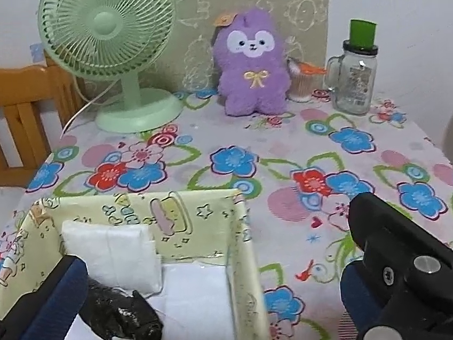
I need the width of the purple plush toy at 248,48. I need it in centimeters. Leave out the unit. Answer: 12.9
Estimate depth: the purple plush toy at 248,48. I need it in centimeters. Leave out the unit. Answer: 58.6
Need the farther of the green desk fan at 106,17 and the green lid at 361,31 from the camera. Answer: green lid
